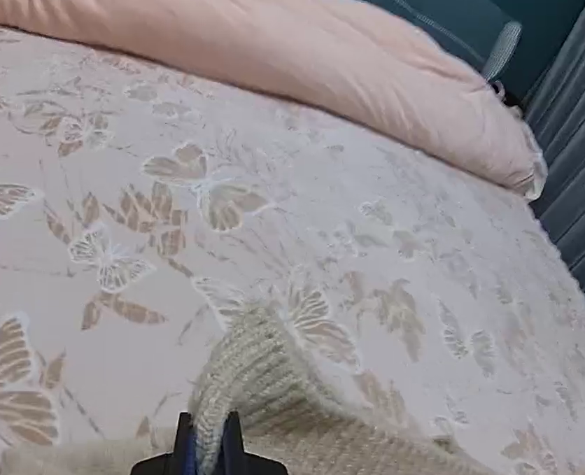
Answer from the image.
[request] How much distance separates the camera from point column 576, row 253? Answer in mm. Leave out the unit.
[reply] 1609
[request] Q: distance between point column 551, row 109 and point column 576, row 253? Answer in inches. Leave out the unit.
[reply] 31.9
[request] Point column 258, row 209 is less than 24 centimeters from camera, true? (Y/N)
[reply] N
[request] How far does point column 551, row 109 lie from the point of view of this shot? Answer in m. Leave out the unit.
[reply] 1.928
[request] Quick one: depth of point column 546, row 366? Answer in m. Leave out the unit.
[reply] 0.645
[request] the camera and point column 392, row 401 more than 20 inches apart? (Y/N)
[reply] N
